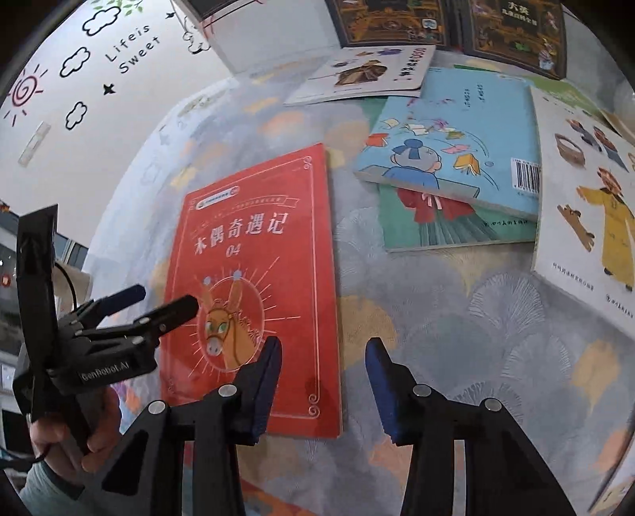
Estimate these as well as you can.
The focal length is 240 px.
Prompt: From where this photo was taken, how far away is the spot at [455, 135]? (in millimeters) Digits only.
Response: 146

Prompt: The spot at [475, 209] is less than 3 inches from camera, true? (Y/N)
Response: N

